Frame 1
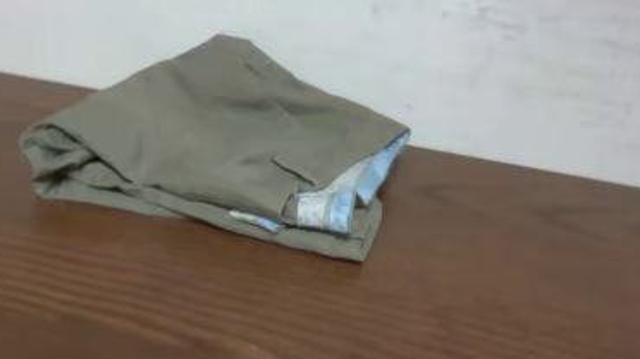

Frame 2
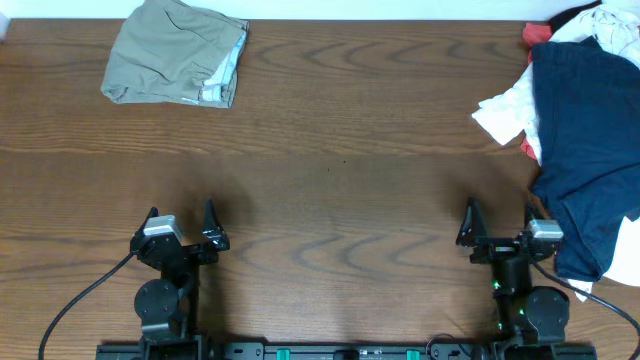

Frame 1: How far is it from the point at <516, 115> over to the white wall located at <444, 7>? roughly 137 millimeters
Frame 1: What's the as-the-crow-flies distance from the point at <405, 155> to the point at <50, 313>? roughly 383 millimeters
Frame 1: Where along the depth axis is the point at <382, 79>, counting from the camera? roughly 588 millimeters
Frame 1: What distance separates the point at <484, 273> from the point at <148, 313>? roughly 246 millimeters
